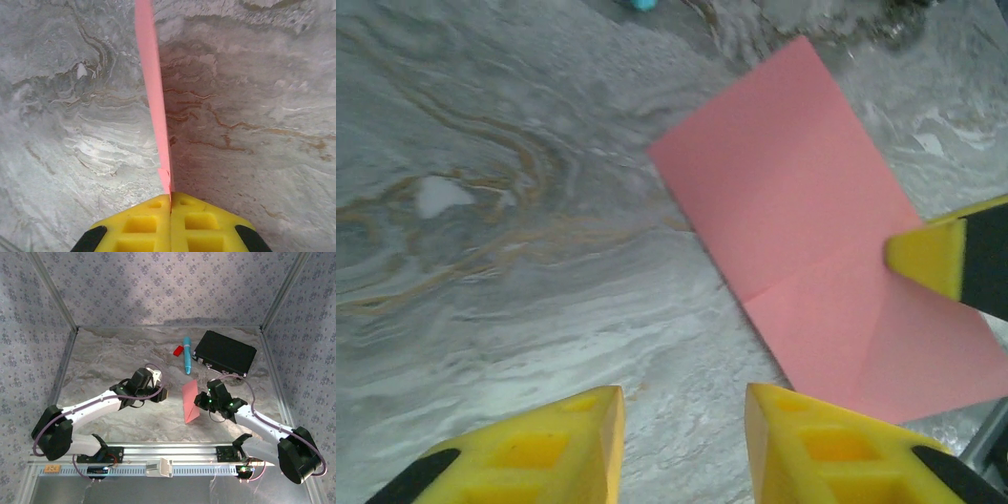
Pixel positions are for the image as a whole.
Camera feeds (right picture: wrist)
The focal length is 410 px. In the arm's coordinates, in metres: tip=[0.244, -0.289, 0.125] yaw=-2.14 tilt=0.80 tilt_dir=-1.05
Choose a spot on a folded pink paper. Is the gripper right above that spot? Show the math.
Folded pink paper: pixel (808, 210)
Where the gripper would land: (579, 381)
Gap right in the image ≈ 0.105 m
Gap up in the image ≈ 0.085 m
Image right, in the arm's axes = (cos(yaw), sin(yaw)) = (cos(-2.14), sin(-2.14)) = (-0.539, -0.842)
Image up, in the arm's axes = (-sin(yaw), cos(yaw)) = (0.842, -0.539)
Move = gap right * image right + gap up * image up = 0.105 * (-0.539, -0.842) + 0.085 * (0.842, -0.539) = (0.015, -0.134) m
Target = tip + move = (0.244, -0.289) + (0.015, -0.134) = (0.259, -0.423) m
Distance to move = sqrt(0.015^2 + (-0.134)^2) = 0.135 m
Lined up (within 0.02 m)? 0.135 >= 0.02, so no
